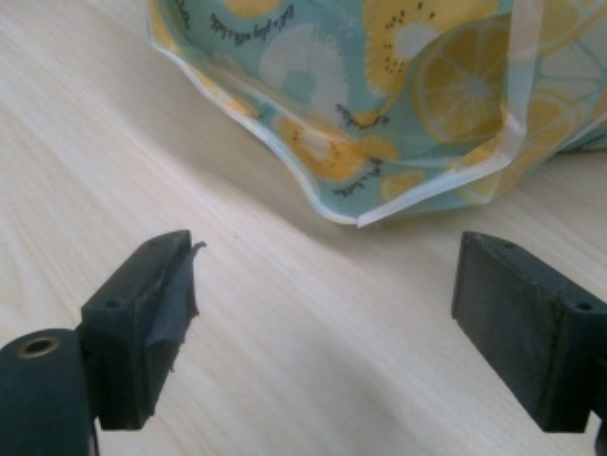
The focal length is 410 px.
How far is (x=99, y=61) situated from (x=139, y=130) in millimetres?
61

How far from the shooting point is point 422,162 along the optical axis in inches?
6.92

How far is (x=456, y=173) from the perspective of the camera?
0.513ft

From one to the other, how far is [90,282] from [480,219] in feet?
0.53

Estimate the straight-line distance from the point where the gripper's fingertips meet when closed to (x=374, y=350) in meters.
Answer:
0.06

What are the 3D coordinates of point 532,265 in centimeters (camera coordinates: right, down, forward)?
(4.5, 0.7, 8.3)

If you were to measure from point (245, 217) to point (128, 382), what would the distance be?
112 mm

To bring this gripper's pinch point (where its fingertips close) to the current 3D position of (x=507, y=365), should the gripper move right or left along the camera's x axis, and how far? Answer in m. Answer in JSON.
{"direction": "right", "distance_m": 0.036}

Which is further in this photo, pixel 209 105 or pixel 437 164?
pixel 209 105

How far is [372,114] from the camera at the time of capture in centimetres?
16.1

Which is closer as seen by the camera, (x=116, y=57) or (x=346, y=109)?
(x=346, y=109)

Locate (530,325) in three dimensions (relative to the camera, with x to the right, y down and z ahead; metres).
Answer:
(0.041, 0.018, 0.077)

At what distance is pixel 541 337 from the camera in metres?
0.07

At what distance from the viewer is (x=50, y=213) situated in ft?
0.56

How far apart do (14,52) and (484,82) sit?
0.24 metres

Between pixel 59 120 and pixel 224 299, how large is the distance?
12.9cm

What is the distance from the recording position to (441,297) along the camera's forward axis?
160 millimetres

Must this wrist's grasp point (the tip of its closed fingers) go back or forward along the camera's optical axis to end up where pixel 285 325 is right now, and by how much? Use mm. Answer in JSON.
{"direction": "forward", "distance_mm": 39}

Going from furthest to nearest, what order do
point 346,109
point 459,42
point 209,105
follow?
point 209,105 > point 346,109 > point 459,42

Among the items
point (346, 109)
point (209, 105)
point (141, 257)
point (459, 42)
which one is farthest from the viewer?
point (209, 105)

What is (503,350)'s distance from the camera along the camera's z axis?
84mm

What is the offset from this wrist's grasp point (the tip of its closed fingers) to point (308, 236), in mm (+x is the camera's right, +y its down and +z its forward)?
(-2, -3, 59)

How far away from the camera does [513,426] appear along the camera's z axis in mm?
138

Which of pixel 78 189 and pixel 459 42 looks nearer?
pixel 459 42

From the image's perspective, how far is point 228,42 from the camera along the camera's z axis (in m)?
0.19

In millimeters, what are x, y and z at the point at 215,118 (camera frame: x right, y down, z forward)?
(-44, -55, 204)

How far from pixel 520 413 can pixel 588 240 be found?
0.274 feet
